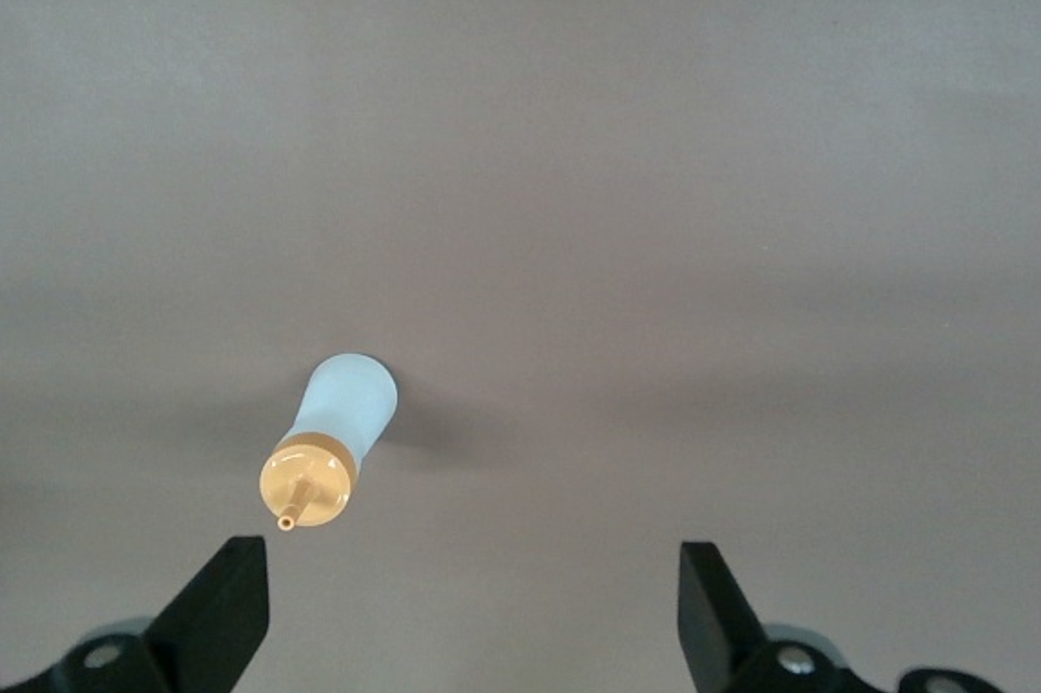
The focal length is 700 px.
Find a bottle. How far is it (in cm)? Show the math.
Location: (330, 438)
Edge pixels: (293, 425), (362, 461)
Span in the image = √((362 - 293)² + (461 - 425)²) = 78 px
Real span ≈ 5.0 cm
Depth = focal length · real span / span in the image = 700 · 5.0 / 78 = 44.9 cm
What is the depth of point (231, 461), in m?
0.57
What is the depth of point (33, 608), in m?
0.60
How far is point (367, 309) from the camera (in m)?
0.55
